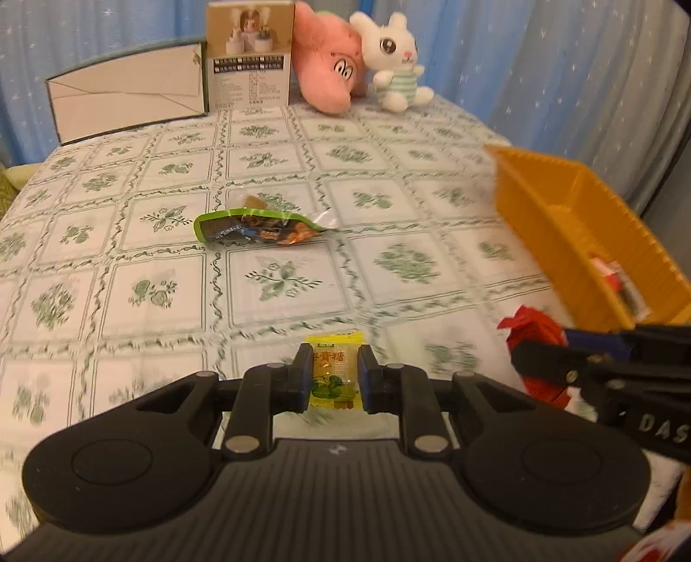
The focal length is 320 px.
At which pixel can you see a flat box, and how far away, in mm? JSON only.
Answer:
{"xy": [125, 100], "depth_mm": 360}

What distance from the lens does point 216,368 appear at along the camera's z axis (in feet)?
0.601

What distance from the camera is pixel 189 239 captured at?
25.4cm

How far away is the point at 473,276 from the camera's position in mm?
261

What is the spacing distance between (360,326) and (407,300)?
0.044m

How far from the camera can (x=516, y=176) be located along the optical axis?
271 mm

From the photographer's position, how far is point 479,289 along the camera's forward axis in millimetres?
251

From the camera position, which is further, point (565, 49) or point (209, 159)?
point (565, 49)

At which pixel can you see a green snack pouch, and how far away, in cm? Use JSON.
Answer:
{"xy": [255, 227], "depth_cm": 24.0}

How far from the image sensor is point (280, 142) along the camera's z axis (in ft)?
1.241

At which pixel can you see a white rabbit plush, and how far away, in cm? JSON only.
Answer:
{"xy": [395, 61], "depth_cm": 44.0}

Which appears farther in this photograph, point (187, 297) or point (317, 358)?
point (187, 297)

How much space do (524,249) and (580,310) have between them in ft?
0.312

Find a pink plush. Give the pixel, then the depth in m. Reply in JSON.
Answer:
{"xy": [328, 65], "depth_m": 0.442}

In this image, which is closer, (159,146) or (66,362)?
(66,362)

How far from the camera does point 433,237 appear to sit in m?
0.289

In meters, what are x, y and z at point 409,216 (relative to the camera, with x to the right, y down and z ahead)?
(0.070, -0.056, 0.305)

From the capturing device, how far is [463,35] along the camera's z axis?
612 mm

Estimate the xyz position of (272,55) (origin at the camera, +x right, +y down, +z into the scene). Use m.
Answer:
(-0.100, -0.336, 0.410)

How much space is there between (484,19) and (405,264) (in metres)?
0.773

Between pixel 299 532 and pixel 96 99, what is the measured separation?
0.564 metres

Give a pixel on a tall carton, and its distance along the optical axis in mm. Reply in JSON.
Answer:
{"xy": [248, 56], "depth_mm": 400}

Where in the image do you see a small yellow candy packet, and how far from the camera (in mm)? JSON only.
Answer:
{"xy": [335, 372], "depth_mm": 132}
